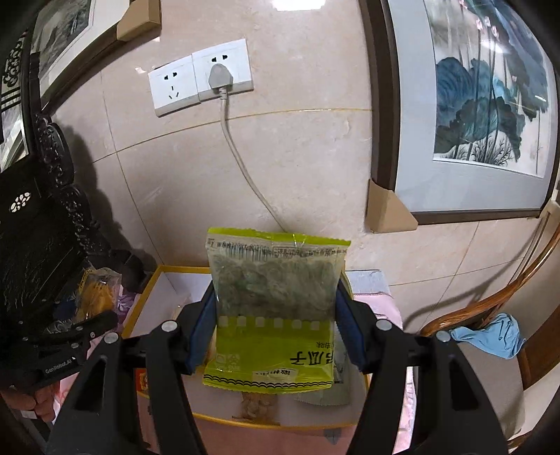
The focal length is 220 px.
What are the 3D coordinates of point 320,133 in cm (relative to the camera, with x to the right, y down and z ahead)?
(6.5, -14.4, 29.9)

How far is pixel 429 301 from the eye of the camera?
52.2 centimetres

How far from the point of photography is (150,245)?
1.526 feet

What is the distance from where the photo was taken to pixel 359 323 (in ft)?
0.254

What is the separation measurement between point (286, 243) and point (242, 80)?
273 mm

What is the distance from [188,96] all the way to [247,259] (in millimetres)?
304

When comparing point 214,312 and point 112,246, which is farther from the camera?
point 112,246

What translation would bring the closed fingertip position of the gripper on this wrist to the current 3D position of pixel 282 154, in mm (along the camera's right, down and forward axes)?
(6, -153, 195)

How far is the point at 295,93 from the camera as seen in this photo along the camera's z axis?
0.267 metres

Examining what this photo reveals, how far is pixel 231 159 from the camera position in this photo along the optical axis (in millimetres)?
334

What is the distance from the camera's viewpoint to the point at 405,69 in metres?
0.191

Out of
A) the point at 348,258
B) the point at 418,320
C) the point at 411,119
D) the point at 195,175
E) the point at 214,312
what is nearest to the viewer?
the point at 214,312

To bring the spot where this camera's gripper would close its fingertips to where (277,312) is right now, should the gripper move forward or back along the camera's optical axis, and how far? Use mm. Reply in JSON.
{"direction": "back", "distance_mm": 26}

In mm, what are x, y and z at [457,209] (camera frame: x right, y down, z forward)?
(346, -37, 308)

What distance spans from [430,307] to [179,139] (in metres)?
0.811

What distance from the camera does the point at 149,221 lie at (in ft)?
1.386

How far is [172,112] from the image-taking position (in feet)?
0.945

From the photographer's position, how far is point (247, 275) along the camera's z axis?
103 mm

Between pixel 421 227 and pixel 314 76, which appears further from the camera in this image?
pixel 421 227

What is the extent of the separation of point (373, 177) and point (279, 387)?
319 millimetres

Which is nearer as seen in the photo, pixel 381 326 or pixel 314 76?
pixel 381 326

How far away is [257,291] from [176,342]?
0.047 m

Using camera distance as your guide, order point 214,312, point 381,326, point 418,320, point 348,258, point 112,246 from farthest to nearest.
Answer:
point 418,320, point 112,246, point 348,258, point 214,312, point 381,326

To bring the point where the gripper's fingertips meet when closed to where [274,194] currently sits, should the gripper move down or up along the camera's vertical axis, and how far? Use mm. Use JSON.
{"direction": "up", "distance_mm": 95}

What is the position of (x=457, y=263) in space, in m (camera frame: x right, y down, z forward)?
(0.483, 0.093, 0.425)

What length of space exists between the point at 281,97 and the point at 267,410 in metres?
0.439

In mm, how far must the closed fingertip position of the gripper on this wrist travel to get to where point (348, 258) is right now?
342
